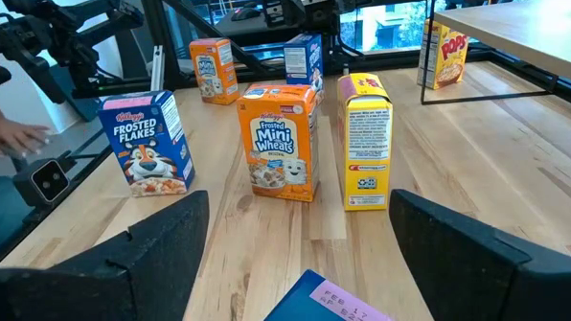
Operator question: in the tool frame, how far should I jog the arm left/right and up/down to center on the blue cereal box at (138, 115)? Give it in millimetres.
left: 158, down: 29
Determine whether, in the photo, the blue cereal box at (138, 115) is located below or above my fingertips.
above
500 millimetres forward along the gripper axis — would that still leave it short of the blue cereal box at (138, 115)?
no
